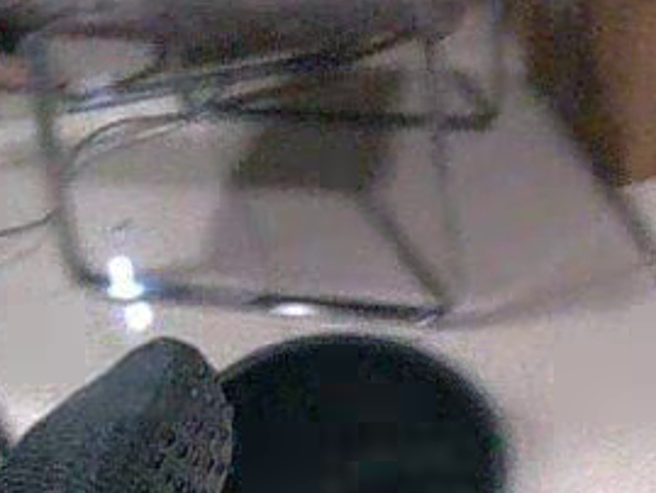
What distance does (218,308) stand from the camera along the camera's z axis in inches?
44.69

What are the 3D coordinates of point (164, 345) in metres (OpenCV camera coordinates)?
(-0.016, 0.010, 0.101)

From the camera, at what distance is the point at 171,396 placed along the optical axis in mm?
88

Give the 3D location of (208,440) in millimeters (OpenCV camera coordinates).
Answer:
(-12, 19, 99)

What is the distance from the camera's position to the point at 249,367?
74.4 cm

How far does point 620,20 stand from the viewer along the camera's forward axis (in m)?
1.07

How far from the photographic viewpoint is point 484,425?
70.7 cm

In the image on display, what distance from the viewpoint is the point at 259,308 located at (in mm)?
1125

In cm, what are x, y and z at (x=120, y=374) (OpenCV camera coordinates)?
(-1.9, 1.2, 9.3)

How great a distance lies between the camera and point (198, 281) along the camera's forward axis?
3.839 ft

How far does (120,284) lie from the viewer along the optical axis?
3.877ft

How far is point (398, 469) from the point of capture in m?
0.84
